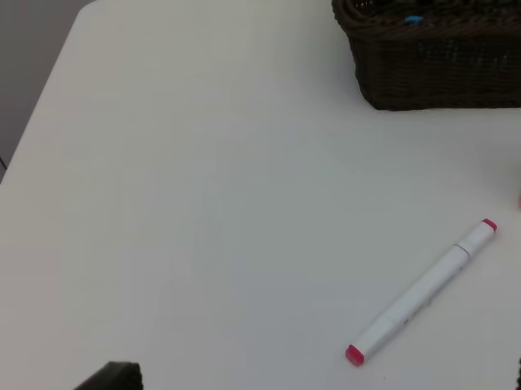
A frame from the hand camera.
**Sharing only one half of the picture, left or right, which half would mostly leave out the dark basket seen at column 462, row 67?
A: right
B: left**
B

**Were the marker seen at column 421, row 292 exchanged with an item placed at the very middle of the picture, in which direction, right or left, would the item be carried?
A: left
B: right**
B

